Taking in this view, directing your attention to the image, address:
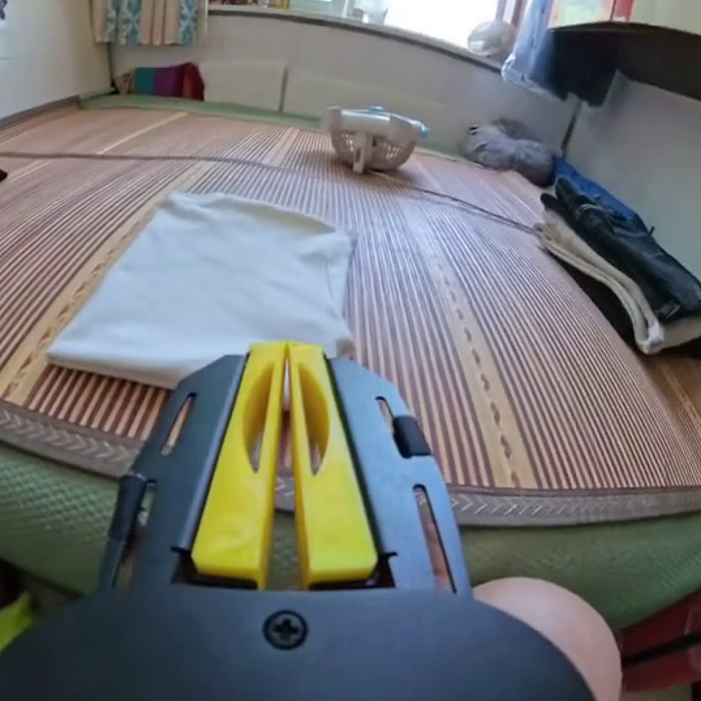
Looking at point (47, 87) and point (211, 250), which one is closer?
point (211, 250)

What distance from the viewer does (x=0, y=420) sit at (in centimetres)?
19.2

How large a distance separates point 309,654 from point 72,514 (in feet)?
0.786

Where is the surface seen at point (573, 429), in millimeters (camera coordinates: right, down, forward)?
(229, 77, 335)

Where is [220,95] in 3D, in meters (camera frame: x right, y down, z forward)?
(-0.568, -1.223, 1.415)

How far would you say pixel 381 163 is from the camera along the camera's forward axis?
90.0cm

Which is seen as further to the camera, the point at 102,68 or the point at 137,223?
the point at 102,68

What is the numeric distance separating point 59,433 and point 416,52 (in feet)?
6.383

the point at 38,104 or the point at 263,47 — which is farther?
the point at 263,47

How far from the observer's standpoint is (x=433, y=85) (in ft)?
4.867

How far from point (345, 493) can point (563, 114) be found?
2.269 m

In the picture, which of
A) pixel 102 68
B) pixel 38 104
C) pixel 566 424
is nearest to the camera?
pixel 566 424

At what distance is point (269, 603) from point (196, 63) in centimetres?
199.3

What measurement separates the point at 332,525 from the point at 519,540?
242 millimetres

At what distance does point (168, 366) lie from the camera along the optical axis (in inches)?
10.23

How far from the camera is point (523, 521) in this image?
0.809 feet

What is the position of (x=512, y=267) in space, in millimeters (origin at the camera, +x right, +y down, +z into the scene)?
(282, -139, 596)

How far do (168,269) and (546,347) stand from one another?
457 mm

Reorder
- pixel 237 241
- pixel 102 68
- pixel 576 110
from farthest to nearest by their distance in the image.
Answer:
pixel 576 110, pixel 102 68, pixel 237 241

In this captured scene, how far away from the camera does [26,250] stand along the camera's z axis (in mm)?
328

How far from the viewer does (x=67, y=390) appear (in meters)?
0.233

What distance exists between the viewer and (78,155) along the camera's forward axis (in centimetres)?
63.4

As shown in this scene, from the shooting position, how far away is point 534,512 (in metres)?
0.254
